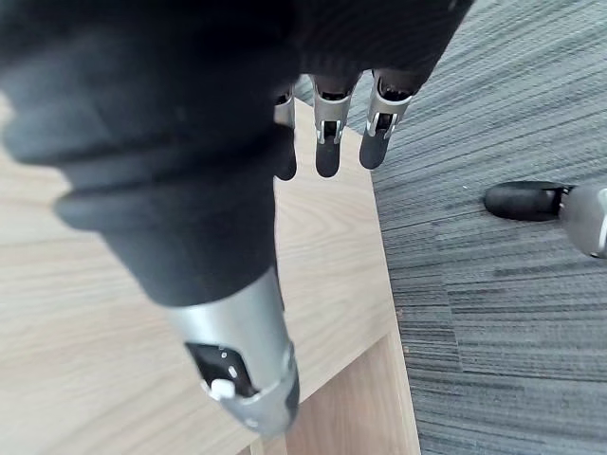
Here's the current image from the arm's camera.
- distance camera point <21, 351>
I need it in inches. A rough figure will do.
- 7 inches
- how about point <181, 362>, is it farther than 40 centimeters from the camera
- no
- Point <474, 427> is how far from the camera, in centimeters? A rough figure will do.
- 58 centimeters
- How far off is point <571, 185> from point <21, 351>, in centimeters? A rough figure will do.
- 72 centimeters
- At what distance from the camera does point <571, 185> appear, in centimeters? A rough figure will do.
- 48 centimeters
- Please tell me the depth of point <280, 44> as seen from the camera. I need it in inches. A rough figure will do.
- 2 inches
